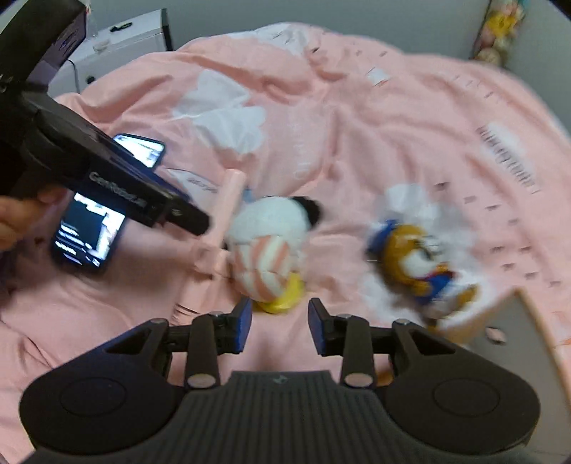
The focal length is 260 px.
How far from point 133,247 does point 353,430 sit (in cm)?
24.3

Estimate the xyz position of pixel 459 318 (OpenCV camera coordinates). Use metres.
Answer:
(0.185, 0.085, 0.223)

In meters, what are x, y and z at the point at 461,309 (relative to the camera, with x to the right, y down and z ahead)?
(0.181, 0.073, 0.217)

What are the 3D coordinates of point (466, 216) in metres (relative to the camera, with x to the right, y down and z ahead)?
(0.235, -0.027, 0.280)

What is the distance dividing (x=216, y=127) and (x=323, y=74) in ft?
0.847

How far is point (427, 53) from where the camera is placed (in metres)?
1.301

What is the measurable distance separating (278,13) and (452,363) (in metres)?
1.487

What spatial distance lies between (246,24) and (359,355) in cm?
145.8

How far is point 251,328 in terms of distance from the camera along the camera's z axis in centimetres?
26.9

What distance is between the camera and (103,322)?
0.197 metres

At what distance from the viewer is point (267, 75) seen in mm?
349

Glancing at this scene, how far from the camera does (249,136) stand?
0.959 feet

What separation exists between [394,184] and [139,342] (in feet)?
1.066

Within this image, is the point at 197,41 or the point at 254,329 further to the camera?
the point at 197,41

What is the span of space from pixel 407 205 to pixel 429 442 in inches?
12.38

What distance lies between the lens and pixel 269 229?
24.5cm

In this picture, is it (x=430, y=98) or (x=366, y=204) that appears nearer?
(x=366, y=204)

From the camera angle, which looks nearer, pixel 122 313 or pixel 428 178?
pixel 122 313

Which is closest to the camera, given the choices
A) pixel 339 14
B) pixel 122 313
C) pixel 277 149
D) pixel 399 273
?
pixel 122 313

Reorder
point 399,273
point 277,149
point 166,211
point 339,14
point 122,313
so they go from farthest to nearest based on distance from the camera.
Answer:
1. point 339,14
2. point 277,149
3. point 399,273
4. point 122,313
5. point 166,211

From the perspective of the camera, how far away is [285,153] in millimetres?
314

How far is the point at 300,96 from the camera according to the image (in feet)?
1.283

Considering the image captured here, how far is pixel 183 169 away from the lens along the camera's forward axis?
261 mm
